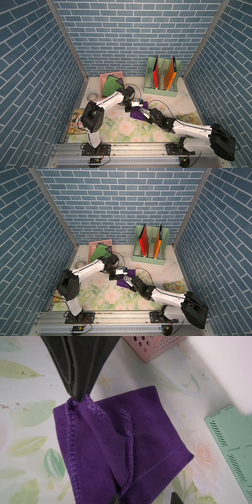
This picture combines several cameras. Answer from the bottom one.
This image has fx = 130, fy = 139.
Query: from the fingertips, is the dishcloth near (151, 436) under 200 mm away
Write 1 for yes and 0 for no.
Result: 1
